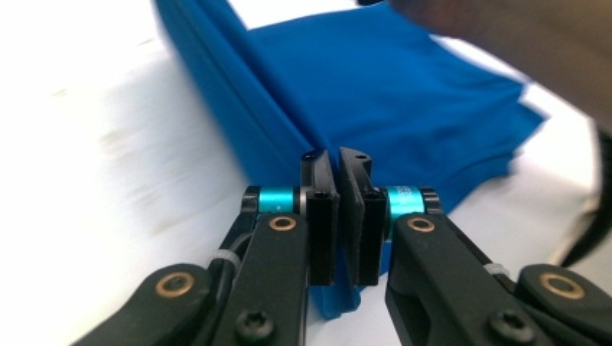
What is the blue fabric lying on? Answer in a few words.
A white surface

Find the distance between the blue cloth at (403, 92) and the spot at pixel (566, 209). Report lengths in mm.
148 mm

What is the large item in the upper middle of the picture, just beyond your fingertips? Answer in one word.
Cloth

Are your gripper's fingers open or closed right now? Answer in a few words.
Closed, or nearly so

